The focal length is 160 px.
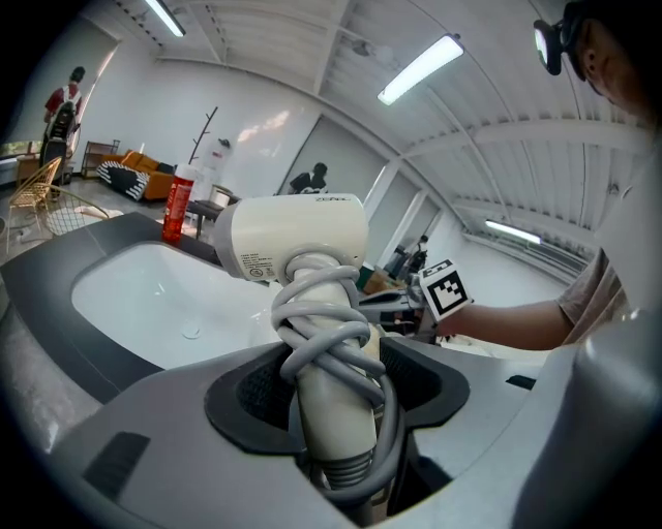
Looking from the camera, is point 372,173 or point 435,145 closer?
point 435,145

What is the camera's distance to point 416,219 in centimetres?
356.7

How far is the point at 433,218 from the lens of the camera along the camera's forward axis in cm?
369.1

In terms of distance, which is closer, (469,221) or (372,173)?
(372,173)

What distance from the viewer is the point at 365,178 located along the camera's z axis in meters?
2.984

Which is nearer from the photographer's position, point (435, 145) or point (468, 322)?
point (468, 322)

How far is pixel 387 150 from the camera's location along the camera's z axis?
2.718 m

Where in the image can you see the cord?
(326, 332)

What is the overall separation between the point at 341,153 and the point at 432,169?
6.549 ft

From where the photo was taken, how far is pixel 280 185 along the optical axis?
2.548m

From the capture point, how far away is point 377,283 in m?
2.953

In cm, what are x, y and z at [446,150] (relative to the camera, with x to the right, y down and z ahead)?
(186.9, -193.1, 198.7)

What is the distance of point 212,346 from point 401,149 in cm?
370.5

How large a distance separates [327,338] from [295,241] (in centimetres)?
6.9

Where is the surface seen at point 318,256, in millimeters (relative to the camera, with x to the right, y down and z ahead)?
(-13, -5, 109)

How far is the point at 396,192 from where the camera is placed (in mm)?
3223

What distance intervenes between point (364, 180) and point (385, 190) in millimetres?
497

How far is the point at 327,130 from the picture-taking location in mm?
2427
